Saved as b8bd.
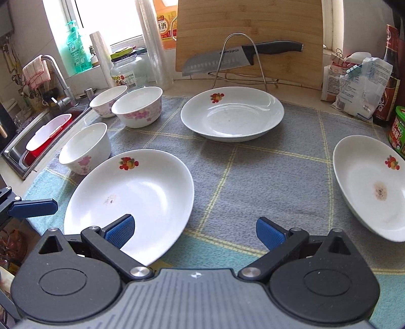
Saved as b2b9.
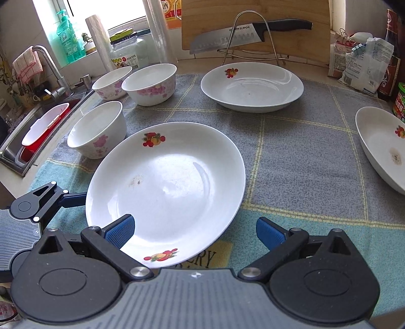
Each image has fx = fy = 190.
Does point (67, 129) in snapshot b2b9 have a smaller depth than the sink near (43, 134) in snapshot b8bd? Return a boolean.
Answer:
true
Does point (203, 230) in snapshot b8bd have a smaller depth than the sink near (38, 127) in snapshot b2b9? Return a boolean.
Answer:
true
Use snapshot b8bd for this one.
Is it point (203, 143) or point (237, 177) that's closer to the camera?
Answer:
point (237, 177)
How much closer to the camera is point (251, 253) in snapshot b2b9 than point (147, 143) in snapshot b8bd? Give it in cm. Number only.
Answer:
17.1
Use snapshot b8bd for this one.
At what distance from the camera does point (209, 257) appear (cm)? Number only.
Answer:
18.4
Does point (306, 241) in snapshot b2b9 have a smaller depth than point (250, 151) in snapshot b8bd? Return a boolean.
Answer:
true
